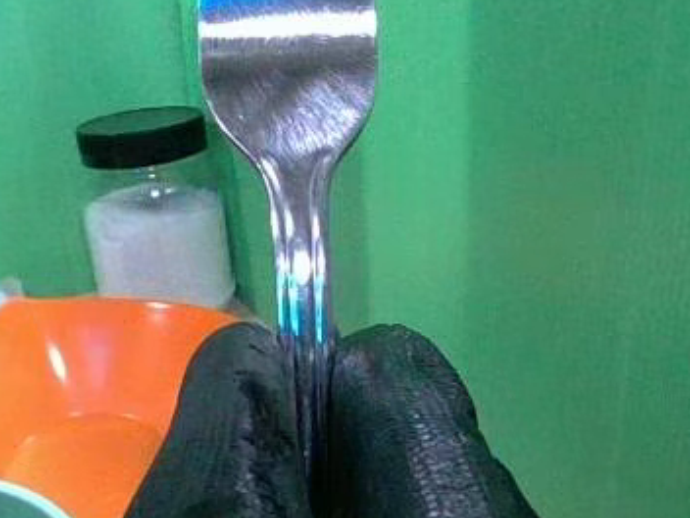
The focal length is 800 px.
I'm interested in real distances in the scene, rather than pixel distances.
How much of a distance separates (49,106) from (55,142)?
0.086ft

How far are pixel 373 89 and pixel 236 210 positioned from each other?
458 millimetres

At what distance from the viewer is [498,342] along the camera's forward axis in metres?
0.338

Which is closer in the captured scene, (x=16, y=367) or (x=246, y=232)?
(x=16, y=367)

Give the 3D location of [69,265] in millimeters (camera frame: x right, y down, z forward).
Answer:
(-217, 5, 608)

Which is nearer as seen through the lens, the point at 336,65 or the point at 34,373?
the point at 336,65

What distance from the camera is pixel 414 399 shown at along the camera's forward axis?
0.076 metres

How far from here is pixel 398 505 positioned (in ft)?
0.211

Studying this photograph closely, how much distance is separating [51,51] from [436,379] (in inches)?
21.87

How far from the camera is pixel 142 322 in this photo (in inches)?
17.45

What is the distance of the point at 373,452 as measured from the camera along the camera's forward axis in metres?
0.072

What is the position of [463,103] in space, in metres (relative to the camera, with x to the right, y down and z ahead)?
(0.046, -0.062, 0.329)

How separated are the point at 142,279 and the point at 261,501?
497 millimetres

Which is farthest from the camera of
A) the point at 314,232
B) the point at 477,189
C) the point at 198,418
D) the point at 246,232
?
the point at 246,232

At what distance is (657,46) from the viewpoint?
24.6 cm

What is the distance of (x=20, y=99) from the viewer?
0.563 metres

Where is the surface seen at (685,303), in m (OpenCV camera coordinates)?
(0.102, 0.014, 0.255)

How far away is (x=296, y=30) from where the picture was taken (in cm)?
11.6

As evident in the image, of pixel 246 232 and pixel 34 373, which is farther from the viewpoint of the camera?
pixel 246 232

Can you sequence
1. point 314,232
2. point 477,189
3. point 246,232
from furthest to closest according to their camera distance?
1. point 246,232
2. point 477,189
3. point 314,232

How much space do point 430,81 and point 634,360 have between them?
0.142 metres

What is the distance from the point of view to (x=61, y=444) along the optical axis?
0.411 metres
